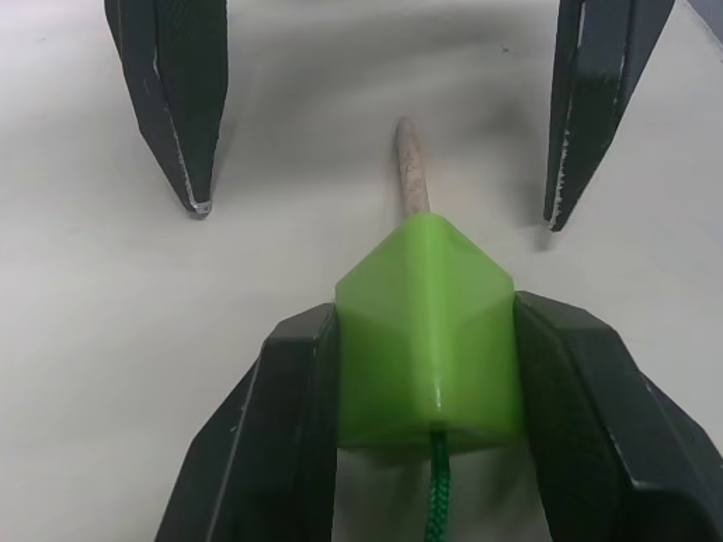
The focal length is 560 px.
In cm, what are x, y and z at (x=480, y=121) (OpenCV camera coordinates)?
(2.9, -3.6, 13.2)

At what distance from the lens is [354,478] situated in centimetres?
9.1

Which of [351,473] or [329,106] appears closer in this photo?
[351,473]

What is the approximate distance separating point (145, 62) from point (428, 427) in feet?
0.26

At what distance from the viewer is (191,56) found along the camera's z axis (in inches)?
4.18

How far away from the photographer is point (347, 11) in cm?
15.2

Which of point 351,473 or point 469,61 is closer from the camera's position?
point 351,473

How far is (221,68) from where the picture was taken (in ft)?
0.37

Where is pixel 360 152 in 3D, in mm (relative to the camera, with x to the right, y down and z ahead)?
(0, -27, 125)

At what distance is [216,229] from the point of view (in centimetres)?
11.7

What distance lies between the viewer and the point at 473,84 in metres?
0.14

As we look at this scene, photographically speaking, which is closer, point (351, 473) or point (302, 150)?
point (351, 473)

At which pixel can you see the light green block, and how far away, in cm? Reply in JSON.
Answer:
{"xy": [426, 337], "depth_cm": 7.7}

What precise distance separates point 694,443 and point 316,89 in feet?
0.36

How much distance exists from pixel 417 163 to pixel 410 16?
5.3cm

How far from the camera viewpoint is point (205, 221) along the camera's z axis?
0.389 feet

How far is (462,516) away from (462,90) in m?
0.10

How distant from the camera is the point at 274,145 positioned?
0.417ft
